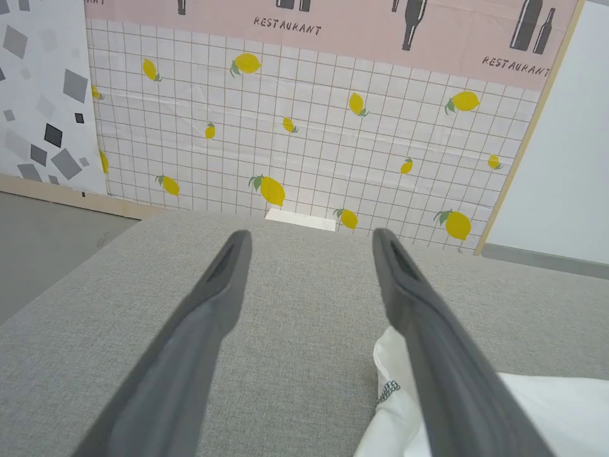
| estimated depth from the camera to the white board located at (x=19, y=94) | 956 mm |
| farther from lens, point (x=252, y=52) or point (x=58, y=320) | point (x=252, y=52) |
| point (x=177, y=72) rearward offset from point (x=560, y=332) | 535 mm |
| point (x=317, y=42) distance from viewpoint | 797 mm |
